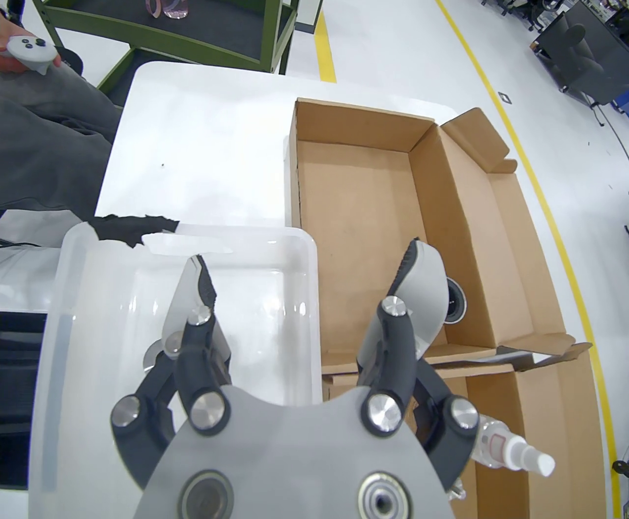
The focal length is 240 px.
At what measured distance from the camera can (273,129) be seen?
36.0 cm

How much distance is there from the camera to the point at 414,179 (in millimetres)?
381

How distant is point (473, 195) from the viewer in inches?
13.55

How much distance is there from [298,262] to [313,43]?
5.846 feet

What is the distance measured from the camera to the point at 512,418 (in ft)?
0.771

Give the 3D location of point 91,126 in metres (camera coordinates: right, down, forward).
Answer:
(-0.383, -0.218, 0.390)

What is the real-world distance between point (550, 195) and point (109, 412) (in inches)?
91.79

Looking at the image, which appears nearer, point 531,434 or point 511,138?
point 531,434

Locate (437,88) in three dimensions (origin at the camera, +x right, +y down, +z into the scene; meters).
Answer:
(0.904, -1.130, 1.568)

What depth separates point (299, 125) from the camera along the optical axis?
1.088ft

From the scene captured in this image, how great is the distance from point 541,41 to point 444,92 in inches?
89.62

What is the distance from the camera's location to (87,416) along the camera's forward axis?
8.24 inches

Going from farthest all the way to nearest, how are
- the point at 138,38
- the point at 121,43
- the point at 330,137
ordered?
the point at 121,43, the point at 138,38, the point at 330,137

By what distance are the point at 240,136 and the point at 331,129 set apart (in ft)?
0.444

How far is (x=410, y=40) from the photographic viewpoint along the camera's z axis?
5.623 feet

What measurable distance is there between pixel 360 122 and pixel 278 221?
188mm

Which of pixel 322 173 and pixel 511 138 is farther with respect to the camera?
pixel 511 138

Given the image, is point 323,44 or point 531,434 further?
point 323,44

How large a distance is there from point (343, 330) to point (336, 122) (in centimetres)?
28.3

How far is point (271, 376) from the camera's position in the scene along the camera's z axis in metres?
0.255

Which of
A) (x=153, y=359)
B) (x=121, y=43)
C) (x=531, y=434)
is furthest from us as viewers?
(x=121, y=43)

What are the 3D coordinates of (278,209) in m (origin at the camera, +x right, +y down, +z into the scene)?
(-0.041, -0.055, 0.321)

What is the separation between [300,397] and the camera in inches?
8.44
